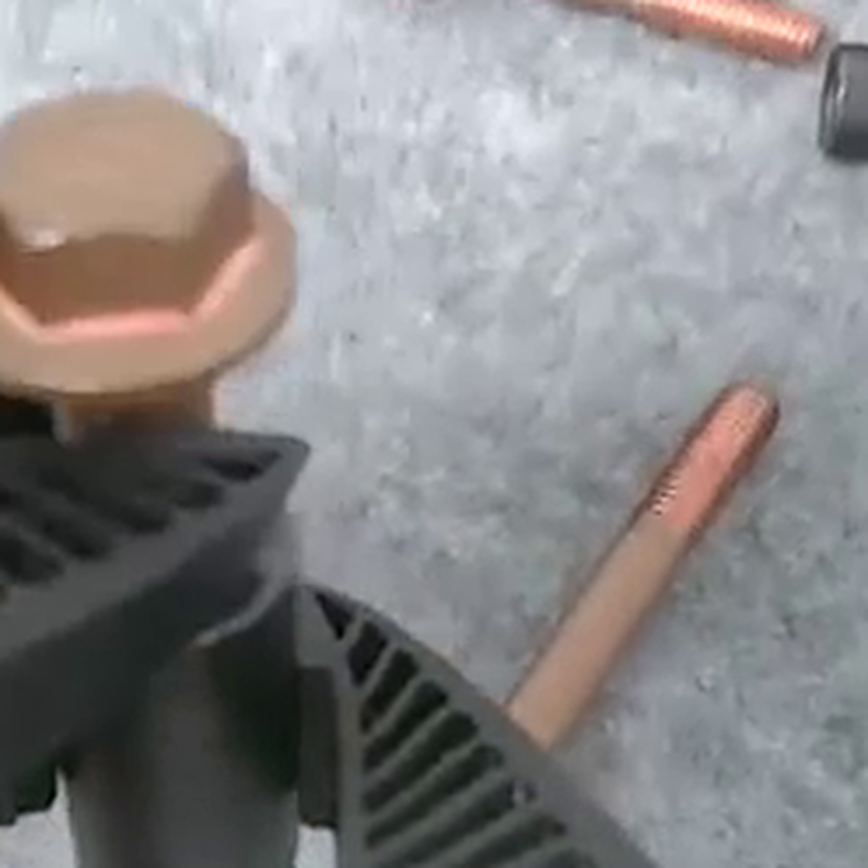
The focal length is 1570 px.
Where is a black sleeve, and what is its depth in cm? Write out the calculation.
Location: (173, 824)
Edge pixels: (75, 766), (302, 766)
Size in pixels = 302 − 75 = 227 px
Physical size ≈ 1.8 cm
Depth = focal length × physical size ÷ size in pixels = 1570 × 1.8 ÷ 227 = 12.4 cm
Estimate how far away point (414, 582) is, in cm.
23.3
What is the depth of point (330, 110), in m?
0.270
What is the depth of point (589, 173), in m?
0.256
